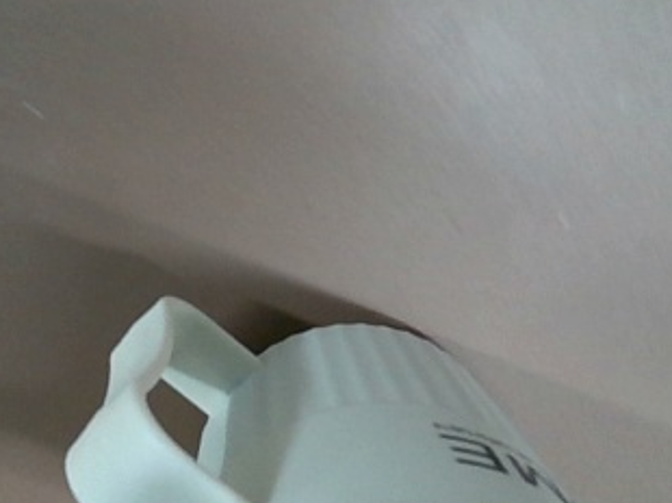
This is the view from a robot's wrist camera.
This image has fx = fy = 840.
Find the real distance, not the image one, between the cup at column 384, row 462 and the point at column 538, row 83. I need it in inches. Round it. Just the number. 4
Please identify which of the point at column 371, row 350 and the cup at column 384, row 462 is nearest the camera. cup at column 384, row 462
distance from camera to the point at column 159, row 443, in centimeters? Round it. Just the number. 13
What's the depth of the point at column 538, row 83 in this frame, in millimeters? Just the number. 194
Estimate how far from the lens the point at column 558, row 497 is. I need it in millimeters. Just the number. 140
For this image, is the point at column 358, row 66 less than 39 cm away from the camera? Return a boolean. True
